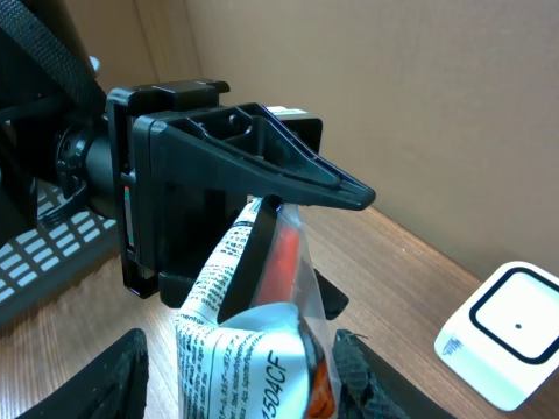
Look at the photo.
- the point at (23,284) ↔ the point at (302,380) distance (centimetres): 57.9
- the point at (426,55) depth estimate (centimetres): 44.4
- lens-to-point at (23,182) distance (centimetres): 20.2
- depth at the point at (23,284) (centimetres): 50.7
